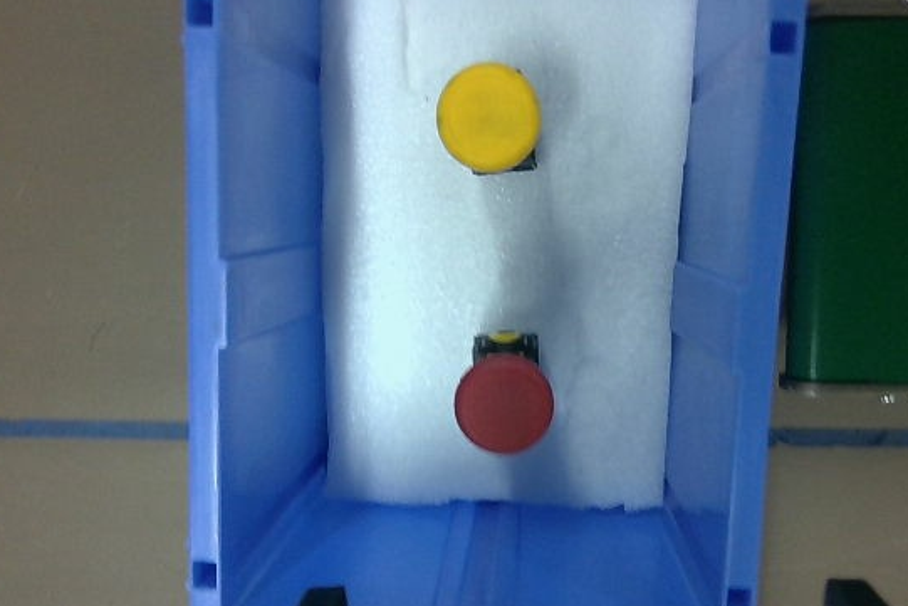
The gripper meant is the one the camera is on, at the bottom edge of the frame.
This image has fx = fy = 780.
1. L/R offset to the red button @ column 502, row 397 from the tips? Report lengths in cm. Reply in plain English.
The horizontal offset in the image from the tool tip to the red button @ column 502, row 397 is 2.0 cm left.
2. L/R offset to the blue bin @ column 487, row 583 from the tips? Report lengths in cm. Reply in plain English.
The horizontal offset in the image from the tool tip to the blue bin @ column 487, row 583 is 2.7 cm left.
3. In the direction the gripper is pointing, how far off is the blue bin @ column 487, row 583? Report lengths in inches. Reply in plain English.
Along the tool axis, the blue bin @ column 487, row 583 sits beyond the tool tip by 5.8 in.
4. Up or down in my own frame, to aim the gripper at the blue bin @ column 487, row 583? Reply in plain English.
For pointing at the blue bin @ column 487, row 583, the required vertical shift in the gripper frame is down.
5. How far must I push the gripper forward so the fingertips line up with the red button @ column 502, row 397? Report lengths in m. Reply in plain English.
The axial distance from the jaws to the red button @ column 502, row 397 is 0.138 m.
